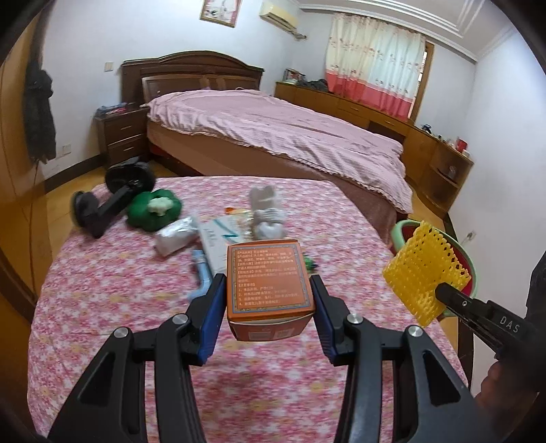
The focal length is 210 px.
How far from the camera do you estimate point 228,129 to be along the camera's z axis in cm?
106.8

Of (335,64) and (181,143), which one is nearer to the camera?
(181,143)

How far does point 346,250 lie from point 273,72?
3.57 meters

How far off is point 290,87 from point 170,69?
210.5 centimetres

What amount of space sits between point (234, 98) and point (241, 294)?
2.17 metres

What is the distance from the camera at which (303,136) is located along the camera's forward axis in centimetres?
110.1

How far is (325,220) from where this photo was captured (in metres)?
0.37

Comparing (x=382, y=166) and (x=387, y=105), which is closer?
(x=382, y=166)

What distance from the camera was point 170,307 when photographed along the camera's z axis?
198mm

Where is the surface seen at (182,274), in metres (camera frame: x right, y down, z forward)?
(-0.106, 0.059, 0.234)

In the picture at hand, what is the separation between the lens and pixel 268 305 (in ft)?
0.31

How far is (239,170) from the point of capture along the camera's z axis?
1088mm

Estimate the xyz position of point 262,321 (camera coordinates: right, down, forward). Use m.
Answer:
(-0.004, 0.046, 0.093)

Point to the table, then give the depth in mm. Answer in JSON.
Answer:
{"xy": [102, 306], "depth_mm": 170}

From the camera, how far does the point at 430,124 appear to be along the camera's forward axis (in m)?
2.24

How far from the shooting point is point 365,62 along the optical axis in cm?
229.0

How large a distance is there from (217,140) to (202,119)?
26.3 centimetres

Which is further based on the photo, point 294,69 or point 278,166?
point 294,69

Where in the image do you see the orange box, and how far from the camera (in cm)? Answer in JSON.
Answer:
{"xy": [270, 289], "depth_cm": 10.1}
